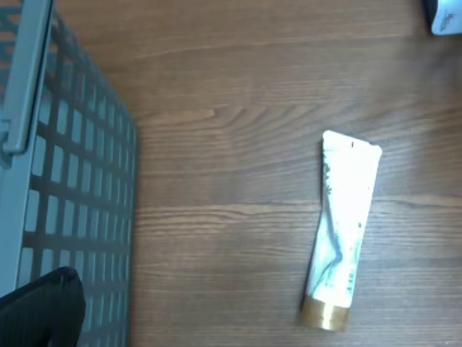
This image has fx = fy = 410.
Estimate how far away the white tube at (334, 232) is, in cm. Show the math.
True size ≈ 20.7 cm
Endpoints: (316, 325), (353, 138)
Size in pixels = √((353 - 316)² + (325 - 138)²) = 191 px
Distance from the camera = focal length · true size / size in pixels = 410 · 20.7 / 191 = 44.4 cm
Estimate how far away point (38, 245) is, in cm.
26.3
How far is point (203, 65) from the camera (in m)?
0.544
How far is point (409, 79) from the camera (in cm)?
52.7
